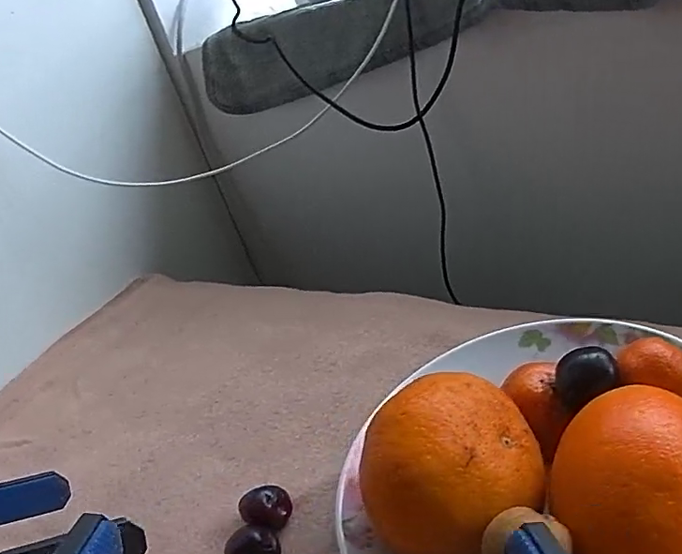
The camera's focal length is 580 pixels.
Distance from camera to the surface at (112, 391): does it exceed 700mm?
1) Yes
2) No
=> 2
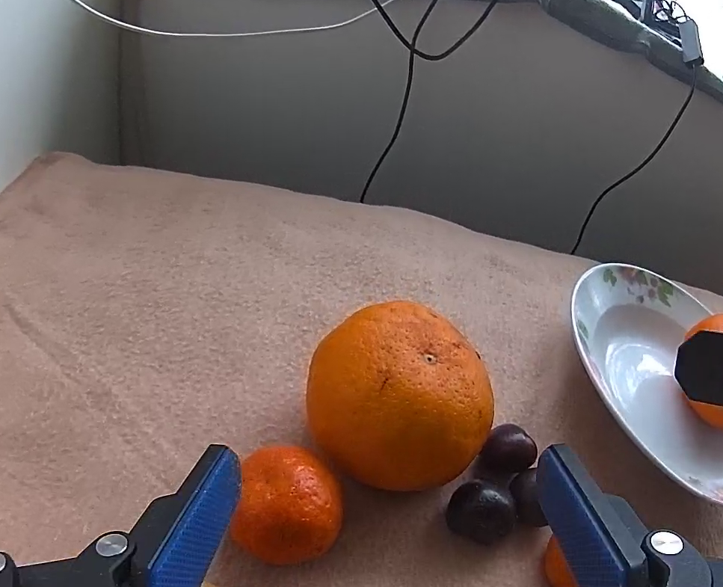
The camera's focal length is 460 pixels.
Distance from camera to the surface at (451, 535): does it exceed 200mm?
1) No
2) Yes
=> 1
